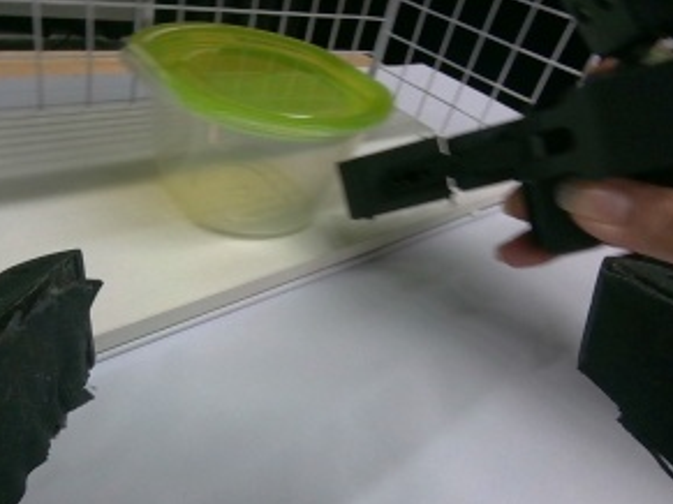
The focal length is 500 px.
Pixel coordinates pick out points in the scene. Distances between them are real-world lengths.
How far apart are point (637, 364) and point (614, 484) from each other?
13.7cm

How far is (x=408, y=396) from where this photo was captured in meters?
0.193

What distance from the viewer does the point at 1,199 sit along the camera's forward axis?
0.188 m

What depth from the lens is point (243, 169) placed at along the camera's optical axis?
0.191 meters

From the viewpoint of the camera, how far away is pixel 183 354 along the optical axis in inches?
6.94

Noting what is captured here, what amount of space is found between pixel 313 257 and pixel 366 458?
0.292ft

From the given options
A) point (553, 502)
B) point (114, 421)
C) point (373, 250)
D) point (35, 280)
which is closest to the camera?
point (35, 280)

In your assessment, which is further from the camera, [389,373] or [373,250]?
[373,250]

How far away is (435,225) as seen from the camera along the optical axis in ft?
0.958

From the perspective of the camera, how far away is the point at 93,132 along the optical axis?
0.810 ft

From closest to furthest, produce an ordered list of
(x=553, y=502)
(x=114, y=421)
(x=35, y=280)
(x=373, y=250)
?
(x=35, y=280)
(x=114, y=421)
(x=553, y=502)
(x=373, y=250)

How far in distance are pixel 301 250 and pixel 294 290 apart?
1.8 centimetres

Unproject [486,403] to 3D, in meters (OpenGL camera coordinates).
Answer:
(0.059, -0.060, -0.203)

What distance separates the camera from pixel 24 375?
0.210 ft

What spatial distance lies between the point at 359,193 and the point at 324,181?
3.2 cm

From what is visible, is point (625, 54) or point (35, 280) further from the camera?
point (625, 54)

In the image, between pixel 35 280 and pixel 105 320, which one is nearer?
pixel 35 280

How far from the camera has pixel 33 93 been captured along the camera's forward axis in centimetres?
25.8

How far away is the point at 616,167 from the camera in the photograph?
155mm

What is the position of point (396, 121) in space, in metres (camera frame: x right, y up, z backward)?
(0.044, 0.097, -0.380)

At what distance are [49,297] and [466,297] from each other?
213 mm

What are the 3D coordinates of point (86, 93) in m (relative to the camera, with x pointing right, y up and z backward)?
(-0.139, 0.089, -0.268)

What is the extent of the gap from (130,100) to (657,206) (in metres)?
0.262
